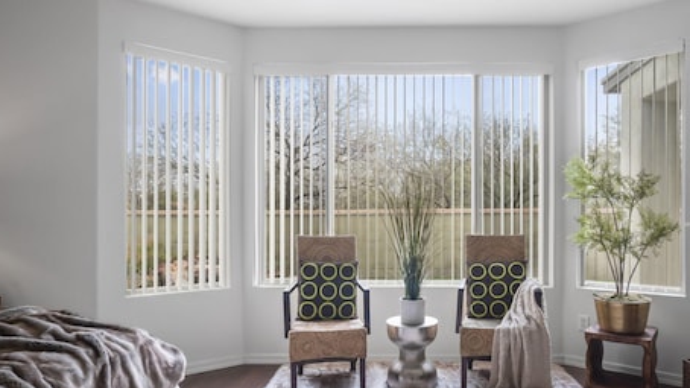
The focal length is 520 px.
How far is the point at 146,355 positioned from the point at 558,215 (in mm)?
3308

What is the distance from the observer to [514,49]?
4.38 metres

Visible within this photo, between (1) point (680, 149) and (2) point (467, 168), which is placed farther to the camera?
(2) point (467, 168)

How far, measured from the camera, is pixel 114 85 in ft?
13.4

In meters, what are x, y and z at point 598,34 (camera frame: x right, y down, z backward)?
(2.06, -1.30, -4.13)

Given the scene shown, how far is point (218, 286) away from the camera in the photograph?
4485 millimetres

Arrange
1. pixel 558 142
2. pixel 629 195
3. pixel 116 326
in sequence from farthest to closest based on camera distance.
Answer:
1. pixel 558 142
2. pixel 629 195
3. pixel 116 326

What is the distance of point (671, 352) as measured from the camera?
11.8ft

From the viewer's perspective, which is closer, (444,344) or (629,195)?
(629,195)

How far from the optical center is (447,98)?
14.7 ft

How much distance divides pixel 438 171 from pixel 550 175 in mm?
954

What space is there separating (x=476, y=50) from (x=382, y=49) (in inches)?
31.6

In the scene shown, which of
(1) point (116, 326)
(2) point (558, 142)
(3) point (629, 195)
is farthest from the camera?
(2) point (558, 142)

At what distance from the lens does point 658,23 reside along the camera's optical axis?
3781 mm

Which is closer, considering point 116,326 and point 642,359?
point 116,326

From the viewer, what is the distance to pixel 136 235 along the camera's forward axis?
4.18 meters

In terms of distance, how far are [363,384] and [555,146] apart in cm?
249

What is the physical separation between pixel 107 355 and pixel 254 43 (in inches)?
123

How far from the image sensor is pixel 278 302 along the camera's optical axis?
14.8ft

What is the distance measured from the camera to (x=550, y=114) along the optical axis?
14.2 feet

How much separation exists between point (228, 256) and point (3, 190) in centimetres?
163

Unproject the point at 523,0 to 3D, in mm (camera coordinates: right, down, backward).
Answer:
(1345, -1448, -3873)

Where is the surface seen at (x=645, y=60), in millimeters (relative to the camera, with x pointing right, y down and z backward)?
(2325, -1038, -3884)
